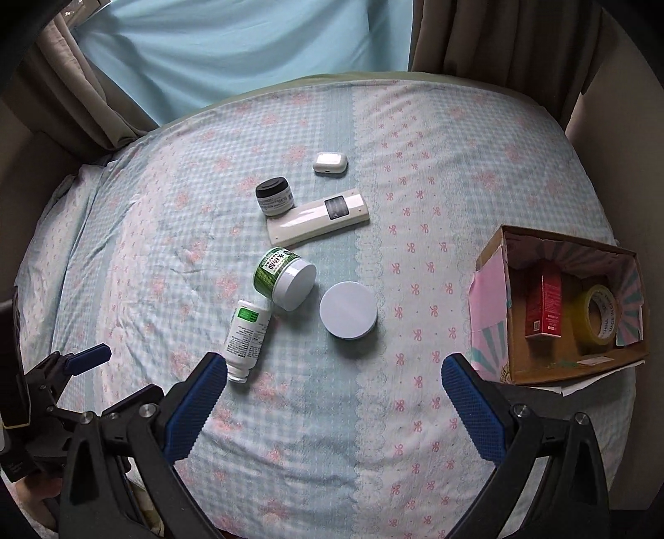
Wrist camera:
Out of the remote and the white tub, which is closer in? The white tub.
Before I go further, how long is the remote? 15.4 centimetres.
distance from camera to the black-lidded jar? 35.9 centimetres.
Calculate the distance from the red carton at (547, 306) to the earbud case at (330, 162). 40.2 centimetres.
Quick one: depth of the box? 26.3 centimetres.
Which is farther out, the earbud case or the red carton? The earbud case.
